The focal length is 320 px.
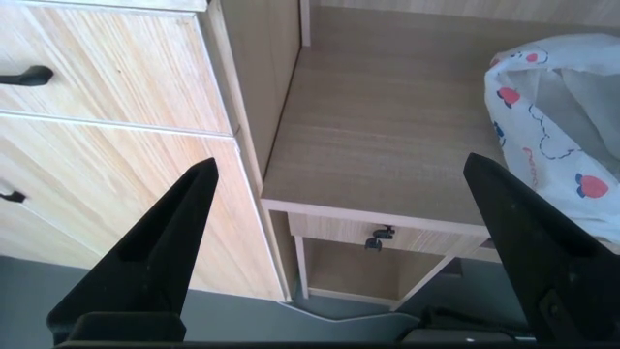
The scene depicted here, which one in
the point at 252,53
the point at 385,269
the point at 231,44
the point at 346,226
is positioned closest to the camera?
the point at 231,44

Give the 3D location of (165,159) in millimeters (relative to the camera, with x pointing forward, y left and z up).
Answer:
(374, 169, 23)

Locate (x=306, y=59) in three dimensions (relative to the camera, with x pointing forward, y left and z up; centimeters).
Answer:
(55.7, 0.3, 21.1)

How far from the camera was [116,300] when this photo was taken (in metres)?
0.07

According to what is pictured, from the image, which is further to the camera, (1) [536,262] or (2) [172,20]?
(2) [172,20]

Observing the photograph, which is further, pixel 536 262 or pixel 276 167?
pixel 276 167

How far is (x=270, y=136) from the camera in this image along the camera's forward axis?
43.3 centimetres

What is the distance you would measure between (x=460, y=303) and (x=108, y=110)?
106.7cm

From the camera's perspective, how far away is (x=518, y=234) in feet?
0.31

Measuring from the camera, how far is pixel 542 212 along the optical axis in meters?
0.09

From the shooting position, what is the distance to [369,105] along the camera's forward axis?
501 mm

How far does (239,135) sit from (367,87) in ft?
0.91

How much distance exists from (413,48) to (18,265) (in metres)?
1.47

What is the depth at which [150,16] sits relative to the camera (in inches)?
8.78

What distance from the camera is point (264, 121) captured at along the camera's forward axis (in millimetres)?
396

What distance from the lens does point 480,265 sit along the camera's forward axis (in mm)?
1064

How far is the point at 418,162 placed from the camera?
44.3 cm

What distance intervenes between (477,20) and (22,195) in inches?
35.66

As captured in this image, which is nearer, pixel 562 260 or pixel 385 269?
pixel 562 260

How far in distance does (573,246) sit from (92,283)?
0.390ft

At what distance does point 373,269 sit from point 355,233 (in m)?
0.51

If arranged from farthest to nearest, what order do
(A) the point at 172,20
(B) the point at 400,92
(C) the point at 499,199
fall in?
(B) the point at 400,92 → (A) the point at 172,20 → (C) the point at 499,199

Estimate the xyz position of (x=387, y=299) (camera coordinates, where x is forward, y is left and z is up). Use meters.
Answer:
(0.899, -0.225, -0.342)
